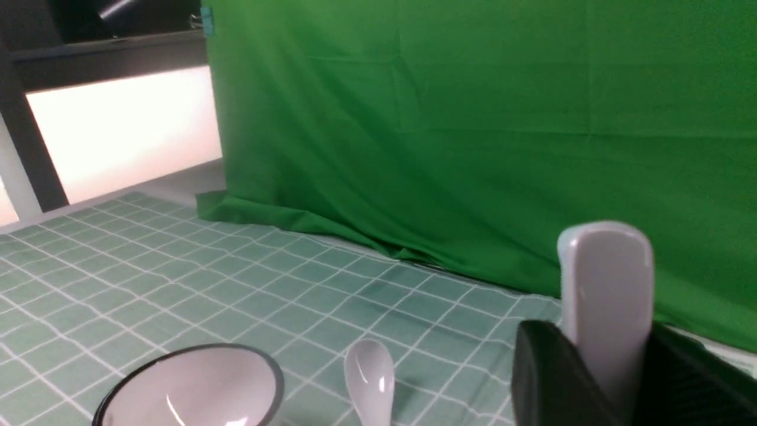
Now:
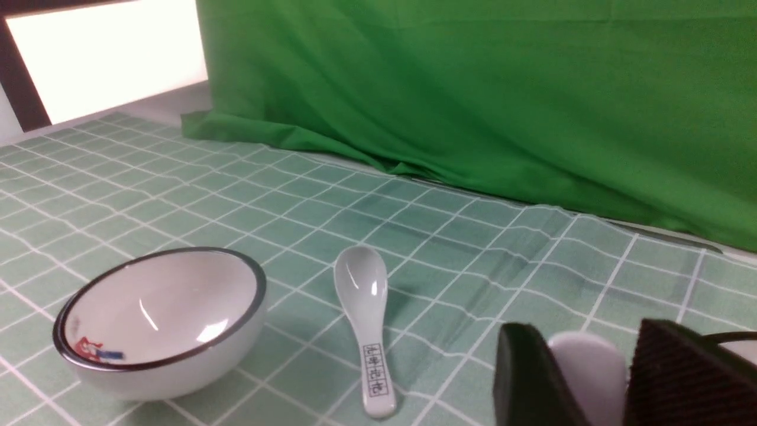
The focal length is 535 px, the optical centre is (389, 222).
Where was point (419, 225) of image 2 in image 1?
[422, 313]
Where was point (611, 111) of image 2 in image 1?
[596, 212]
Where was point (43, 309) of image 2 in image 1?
[71, 398]
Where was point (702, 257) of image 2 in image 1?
hidden
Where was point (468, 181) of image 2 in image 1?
[467, 269]
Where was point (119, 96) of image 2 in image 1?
[134, 170]
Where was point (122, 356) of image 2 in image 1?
out of view
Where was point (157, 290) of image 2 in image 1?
[183, 386]
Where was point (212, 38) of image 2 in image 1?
[229, 128]
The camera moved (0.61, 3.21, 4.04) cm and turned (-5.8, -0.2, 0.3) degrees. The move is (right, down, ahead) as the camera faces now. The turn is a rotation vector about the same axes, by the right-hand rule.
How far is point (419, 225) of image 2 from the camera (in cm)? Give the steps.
In image 1: (422, 313)
Lens distortion: small
Without the rotation = (422, 313) rotated by (5.8, 0.2, -0.3) degrees = (424, 258)
Shift in y = 258 - 225 = 33 px
Pixels from centre = 258 - 222 = 36 px
Depth = (focal length * move down - pixels from centre * move ahead) / shift = (535 * 3.21 - 36 * 4.04) / 33 = (1717.35 - 145.44) / 33 = 1571.91 / 33 = 47.6 cm
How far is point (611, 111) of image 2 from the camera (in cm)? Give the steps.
In image 1: (596, 212)
Lens distortion: small
Without the rotation = (596, 212) rotated by (5.8, 0.2, -0.3) degrees = (599, 156)
Shift in y = 156 - 111 = 45 px
Pixels from centre = 156 - 222 = -66 px
Depth = (focal length * move down - pixels from centre * move ahead) / shift = (535 * 3.21 - (-66) * 4.04) / 45 = (1717.35 - (-266.64)) / 45 = 1983.99 / 45 = 44.1 cm
